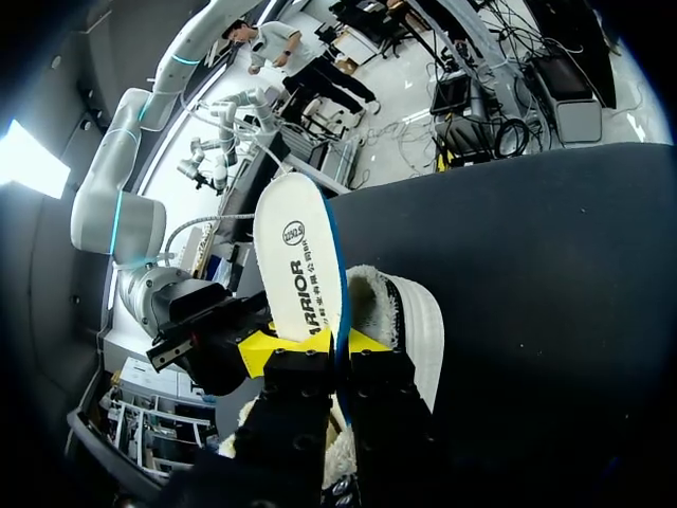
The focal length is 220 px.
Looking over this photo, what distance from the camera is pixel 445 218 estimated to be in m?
0.158

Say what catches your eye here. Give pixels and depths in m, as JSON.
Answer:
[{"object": "white insole", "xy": [298, 266], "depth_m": 0.122}]

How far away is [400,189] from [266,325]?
0.554 feet

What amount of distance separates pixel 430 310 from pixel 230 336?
0.129 meters

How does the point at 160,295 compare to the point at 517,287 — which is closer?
the point at 517,287

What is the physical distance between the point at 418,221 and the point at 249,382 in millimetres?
395

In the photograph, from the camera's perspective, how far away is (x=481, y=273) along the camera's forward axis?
0.123 metres

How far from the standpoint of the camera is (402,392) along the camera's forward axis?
67mm

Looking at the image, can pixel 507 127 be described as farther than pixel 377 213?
Yes

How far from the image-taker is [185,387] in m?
2.567

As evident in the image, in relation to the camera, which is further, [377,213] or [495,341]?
[377,213]

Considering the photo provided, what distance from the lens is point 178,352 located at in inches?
4.78

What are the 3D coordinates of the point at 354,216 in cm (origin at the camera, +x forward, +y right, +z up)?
(25.2, 1.6, 3.7)

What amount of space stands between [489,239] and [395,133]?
1.726 metres

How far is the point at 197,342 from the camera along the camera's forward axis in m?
0.134

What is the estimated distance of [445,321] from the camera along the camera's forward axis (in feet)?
0.433

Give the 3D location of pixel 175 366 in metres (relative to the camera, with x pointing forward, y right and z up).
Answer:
(2.816, -3.018, -2.141)

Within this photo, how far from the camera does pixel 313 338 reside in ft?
0.325
